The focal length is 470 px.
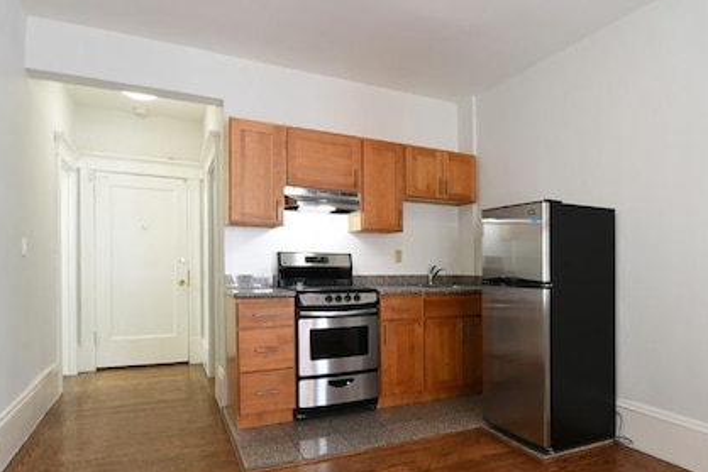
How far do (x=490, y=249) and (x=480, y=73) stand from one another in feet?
5.54

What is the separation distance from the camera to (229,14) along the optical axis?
3.30 m

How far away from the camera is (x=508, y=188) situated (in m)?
3.96

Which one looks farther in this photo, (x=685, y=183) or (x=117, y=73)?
(x=117, y=73)

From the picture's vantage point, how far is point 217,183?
4289 millimetres

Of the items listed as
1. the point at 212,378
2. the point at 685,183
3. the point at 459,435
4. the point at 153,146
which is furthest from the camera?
the point at 153,146

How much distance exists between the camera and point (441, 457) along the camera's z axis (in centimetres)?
262

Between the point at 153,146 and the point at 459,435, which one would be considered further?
the point at 153,146

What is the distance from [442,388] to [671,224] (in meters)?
2.22

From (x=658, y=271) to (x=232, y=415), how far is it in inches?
122

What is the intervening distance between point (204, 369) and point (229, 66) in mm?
3302

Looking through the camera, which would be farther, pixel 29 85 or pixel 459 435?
pixel 29 85

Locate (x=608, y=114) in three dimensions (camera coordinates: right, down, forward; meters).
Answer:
(1.71, -0.81, 2.96)

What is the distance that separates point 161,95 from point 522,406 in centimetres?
343

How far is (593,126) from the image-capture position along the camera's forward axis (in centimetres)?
307

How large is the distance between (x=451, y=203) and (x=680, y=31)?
7.84ft

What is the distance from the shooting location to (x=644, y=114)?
2.70 meters

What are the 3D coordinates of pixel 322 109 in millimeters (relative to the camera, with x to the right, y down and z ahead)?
(-224, -1063, 4192)

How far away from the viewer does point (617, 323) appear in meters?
2.78

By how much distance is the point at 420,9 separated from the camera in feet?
9.99

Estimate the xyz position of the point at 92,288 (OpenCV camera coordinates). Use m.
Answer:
(-2.79, 0.61, 5.60)

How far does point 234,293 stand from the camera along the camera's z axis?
3400 millimetres

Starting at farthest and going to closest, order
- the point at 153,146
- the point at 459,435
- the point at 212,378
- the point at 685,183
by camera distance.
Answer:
1. the point at 153,146
2. the point at 212,378
3. the point at 459,435
4. the point at 685,183
